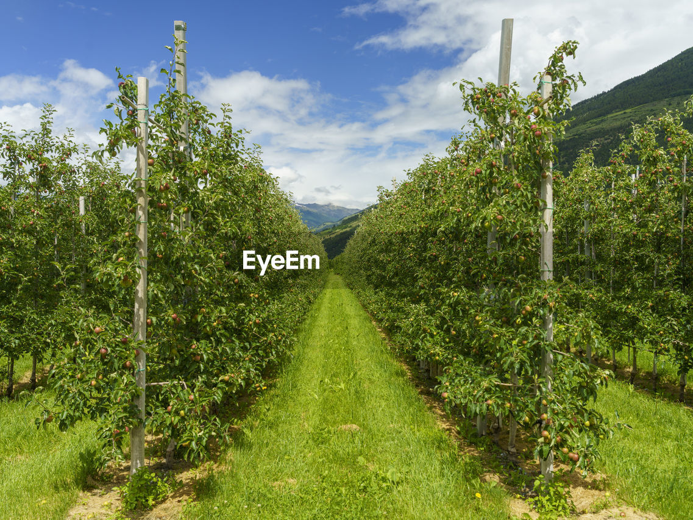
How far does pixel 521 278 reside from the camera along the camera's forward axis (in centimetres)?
497

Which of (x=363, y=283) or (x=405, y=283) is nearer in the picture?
(x=405, y=283)

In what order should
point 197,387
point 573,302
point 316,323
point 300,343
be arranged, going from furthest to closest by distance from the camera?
1. point 316,323
2. point 300,343
3. point 573,302
4. point 197,387

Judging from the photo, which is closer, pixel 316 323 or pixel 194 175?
pixel 194 175

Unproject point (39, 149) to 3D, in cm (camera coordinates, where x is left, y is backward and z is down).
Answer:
(746, -919, -267)

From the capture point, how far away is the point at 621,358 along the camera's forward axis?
12.3m

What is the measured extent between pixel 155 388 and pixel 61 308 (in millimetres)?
2888

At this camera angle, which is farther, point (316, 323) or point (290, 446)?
point (316, 323)

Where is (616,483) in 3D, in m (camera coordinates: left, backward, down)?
(-3.57, -5.13, 2.96)

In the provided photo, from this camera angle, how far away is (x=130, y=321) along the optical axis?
5320 mm

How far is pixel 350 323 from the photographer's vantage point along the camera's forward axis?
17.9m

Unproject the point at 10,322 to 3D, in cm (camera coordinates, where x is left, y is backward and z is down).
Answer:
(706, -795, 132)

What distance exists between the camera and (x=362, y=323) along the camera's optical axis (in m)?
18.0

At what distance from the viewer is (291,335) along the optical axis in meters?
10.5

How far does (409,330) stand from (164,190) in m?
6.11

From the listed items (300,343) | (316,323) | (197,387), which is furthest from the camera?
(316,323)

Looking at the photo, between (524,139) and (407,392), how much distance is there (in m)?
6.20

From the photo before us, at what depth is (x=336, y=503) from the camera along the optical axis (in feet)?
15.7

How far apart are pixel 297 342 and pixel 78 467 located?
8511 millimetres

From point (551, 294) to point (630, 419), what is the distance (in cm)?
484

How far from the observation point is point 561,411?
4.38 metres

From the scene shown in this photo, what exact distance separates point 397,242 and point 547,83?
6.96 metres

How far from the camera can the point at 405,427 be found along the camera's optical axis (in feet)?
23.0
